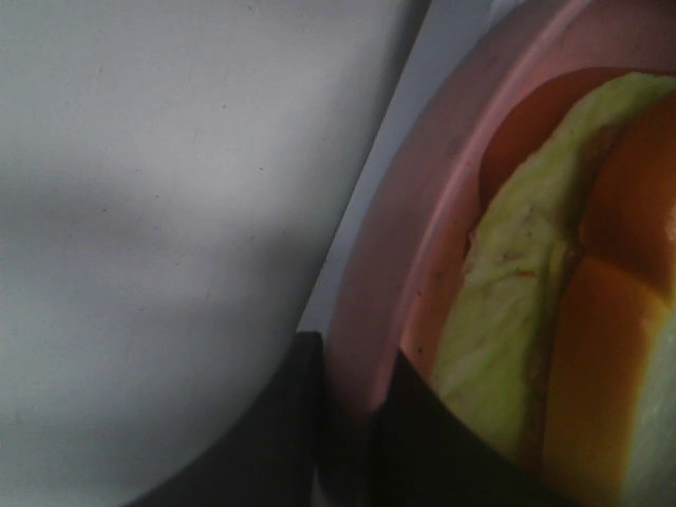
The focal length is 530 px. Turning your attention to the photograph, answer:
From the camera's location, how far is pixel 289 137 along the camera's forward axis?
7.01 inches

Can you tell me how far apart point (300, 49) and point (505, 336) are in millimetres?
109

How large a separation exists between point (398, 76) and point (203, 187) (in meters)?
0.080

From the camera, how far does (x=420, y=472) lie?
0.066m

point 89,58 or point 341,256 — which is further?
point 341,256

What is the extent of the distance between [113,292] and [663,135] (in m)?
0.151

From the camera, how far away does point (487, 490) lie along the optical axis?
6.2cm

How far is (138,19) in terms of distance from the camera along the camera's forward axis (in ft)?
0.482

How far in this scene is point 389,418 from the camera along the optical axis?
8.2 cm

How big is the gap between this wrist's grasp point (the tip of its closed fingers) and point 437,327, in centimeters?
2.5

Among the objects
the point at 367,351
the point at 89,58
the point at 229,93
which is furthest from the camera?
the point at 229,93

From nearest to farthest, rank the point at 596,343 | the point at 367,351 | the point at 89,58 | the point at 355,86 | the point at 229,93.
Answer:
the point at 367,351 < the point at 596,343 < the point at 89,58 < the point at 229,93 < the point at 355,86

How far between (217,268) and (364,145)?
0.069 metres

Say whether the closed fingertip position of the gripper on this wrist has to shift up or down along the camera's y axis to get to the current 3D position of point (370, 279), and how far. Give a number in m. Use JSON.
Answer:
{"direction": "up", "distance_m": 0.023}

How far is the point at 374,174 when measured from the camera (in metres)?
0.166

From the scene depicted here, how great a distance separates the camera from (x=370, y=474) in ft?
0.293

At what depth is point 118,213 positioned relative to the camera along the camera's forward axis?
158 mm

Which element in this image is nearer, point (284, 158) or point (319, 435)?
point (319, 435)

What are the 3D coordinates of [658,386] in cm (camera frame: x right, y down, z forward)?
(6.8, 3.2, 11.2)

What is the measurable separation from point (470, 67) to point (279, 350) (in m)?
0.138

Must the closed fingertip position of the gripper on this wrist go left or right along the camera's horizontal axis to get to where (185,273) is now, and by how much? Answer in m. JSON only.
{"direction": "left", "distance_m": 0.050}

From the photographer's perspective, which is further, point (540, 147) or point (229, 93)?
point (229, 93)

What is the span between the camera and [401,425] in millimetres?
79

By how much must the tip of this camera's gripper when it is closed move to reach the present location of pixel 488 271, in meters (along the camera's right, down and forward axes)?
(0.035, -0.022, 0.002)

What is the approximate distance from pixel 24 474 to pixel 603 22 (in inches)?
8.10

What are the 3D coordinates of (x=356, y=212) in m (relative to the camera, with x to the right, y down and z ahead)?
(0.006, -0.007, 0.168)

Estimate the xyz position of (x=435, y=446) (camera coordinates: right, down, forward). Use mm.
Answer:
(13, 29, 73)
